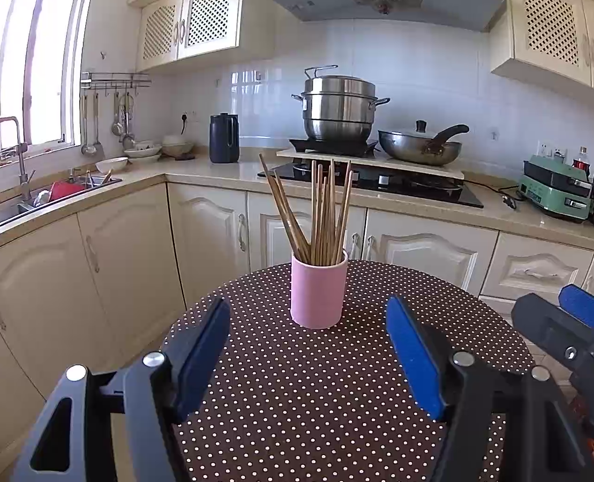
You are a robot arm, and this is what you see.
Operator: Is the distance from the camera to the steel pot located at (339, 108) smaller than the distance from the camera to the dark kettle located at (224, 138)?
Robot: yes
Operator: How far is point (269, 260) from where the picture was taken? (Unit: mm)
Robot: 1031 mm from the camera.
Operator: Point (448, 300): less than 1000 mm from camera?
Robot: yes
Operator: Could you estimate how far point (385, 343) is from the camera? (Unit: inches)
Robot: 15.4 in, roughly.
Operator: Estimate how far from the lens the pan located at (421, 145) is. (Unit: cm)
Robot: It's about 81.4 cm away.
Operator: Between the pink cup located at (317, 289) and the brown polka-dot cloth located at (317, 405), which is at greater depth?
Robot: The pink cup, by depth.
